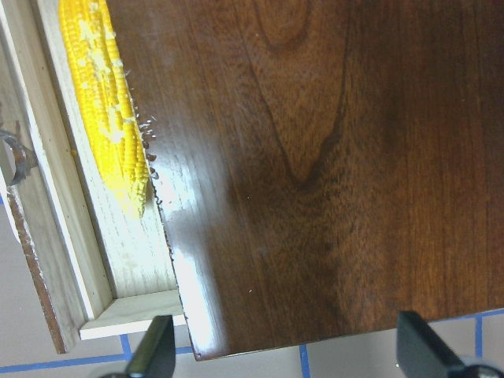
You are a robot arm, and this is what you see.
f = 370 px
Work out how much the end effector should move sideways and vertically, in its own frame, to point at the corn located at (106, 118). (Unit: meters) 0.124 m left and 0.098 m up
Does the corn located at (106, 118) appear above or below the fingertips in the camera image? above
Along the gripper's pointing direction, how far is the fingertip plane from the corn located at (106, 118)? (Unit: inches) 4.9 in
